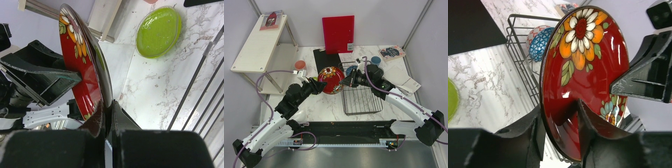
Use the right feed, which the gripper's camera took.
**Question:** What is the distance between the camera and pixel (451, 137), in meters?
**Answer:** About 0.03 m.

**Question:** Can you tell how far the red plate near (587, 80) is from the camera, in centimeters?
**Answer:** About 16 cm.

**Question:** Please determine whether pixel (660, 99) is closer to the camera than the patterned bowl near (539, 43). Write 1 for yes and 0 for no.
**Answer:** 1

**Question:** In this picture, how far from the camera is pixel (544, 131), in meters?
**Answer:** About 0.12 m.

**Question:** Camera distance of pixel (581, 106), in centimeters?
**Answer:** About 12 cm.

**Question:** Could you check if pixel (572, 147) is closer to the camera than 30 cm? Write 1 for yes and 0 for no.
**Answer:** 1

